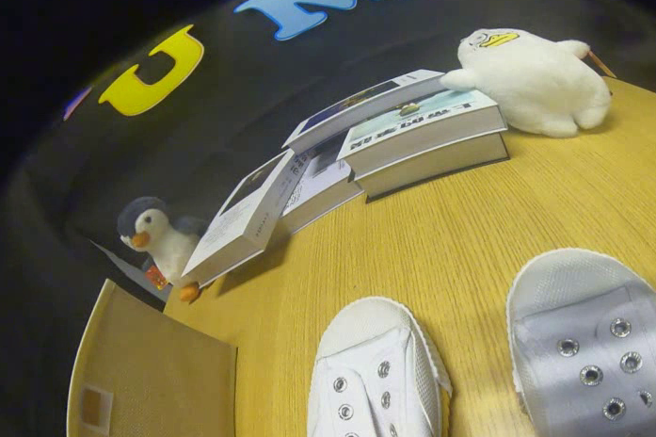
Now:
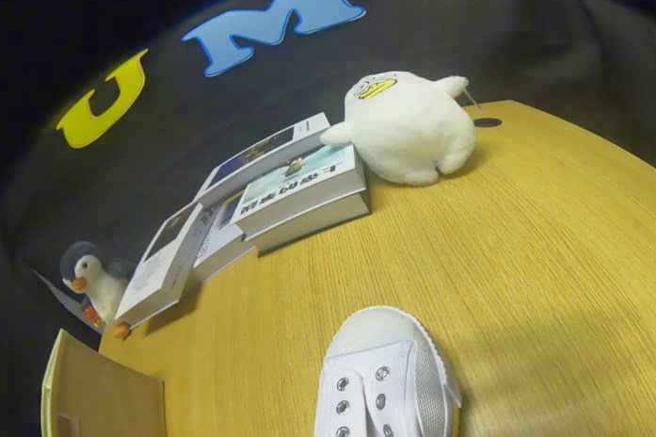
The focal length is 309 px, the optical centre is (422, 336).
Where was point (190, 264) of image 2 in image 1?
[278, 212]
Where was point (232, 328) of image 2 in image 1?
[336, 280]
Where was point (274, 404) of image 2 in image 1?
hidden
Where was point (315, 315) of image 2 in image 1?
[460, 262]
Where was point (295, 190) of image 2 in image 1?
[422, 124]
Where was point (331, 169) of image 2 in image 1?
[464, 105]
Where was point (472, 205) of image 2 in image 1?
[628, 158]
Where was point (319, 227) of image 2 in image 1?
[449, 169]
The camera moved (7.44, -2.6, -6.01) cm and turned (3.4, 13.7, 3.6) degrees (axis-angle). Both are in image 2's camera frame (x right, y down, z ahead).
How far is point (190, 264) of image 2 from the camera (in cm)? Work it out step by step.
Same point in image 1: (278, 212)
Lens distortion: too large to triangulate
Depth: about 35.4 cm
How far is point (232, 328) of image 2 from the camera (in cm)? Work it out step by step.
Same point in image 1: (336, 280)
Lens distortion: too large to triangulate
Depth: about 31.4 cm
